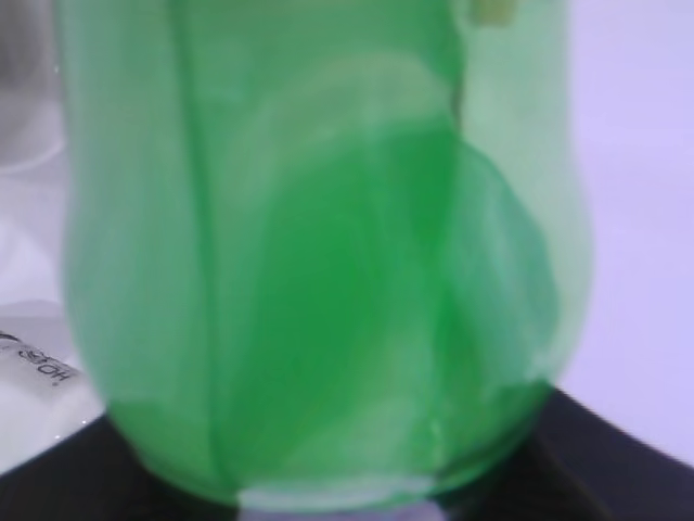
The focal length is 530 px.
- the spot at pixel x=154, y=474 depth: 64 mm.
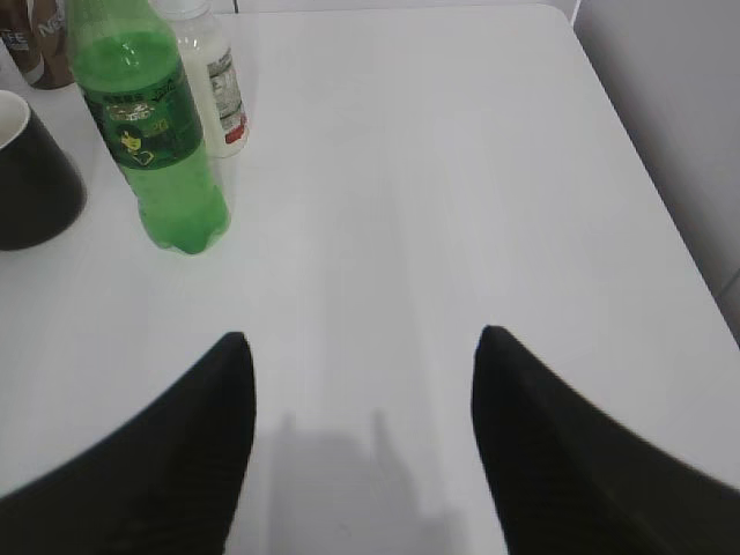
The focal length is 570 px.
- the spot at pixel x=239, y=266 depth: 409 mm.
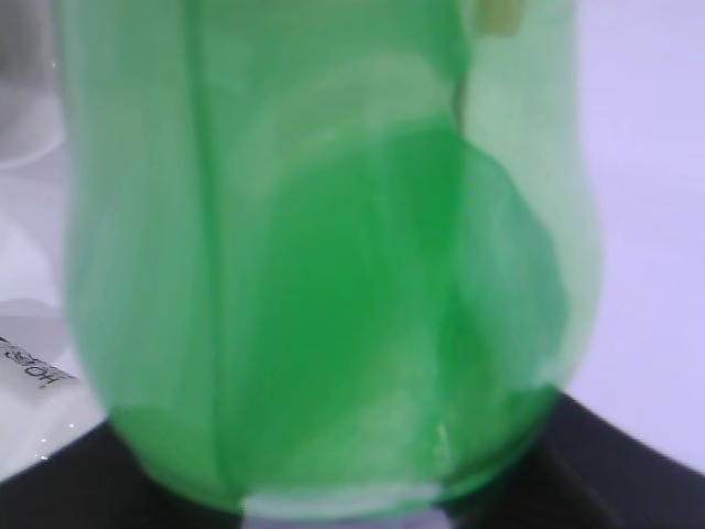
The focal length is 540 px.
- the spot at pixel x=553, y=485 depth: 62 mm.
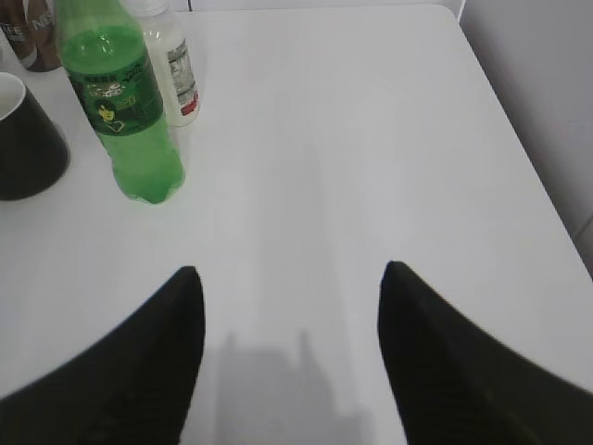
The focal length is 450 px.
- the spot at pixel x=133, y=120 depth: 323 mm.
